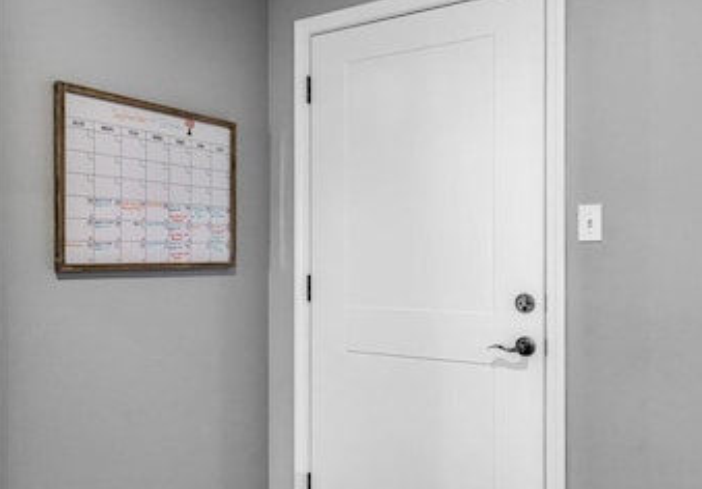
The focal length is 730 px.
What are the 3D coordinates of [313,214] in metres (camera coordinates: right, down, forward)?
(-0.15, -0.12, 2.88)

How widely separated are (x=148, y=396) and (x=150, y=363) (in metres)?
0.11

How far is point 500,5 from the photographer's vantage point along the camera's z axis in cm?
247

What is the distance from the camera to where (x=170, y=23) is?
8.45 feet

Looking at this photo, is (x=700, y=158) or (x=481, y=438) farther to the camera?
(x=481, y=438)

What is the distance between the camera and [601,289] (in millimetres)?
2257

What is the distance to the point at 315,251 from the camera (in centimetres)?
288

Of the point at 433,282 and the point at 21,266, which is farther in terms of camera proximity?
the point at 433,282

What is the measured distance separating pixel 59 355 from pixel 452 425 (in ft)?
4.36

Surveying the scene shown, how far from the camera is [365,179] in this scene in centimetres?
274

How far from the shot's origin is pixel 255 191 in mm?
2950

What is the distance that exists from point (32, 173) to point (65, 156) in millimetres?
113

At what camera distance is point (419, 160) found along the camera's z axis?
262cm

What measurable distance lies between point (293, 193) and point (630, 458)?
5.09ft

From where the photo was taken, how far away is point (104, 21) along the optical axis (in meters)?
2.33

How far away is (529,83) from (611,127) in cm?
31

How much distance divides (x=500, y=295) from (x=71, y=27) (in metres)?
1.60

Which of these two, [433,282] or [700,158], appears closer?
[700,158]

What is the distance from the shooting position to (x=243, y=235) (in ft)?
9.50

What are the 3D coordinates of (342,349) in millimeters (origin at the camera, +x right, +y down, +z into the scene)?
(-34, 405, 2807)

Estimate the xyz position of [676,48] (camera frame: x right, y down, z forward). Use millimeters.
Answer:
(934, -561, 2163)
